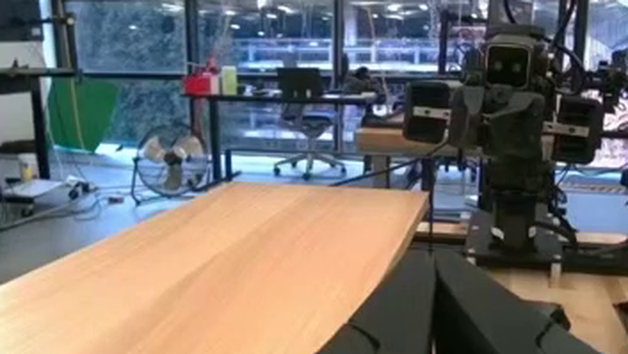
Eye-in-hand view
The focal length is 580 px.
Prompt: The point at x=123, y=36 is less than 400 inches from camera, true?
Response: Yes

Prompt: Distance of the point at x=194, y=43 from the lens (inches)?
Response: About 188.2 inches

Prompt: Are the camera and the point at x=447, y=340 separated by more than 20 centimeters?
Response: No

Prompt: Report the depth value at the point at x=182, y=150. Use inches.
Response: About 178.5 inches

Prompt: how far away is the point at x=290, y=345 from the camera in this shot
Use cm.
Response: About 25.8 centimeters

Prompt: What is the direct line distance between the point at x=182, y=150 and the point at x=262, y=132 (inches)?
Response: About 24.4 inches

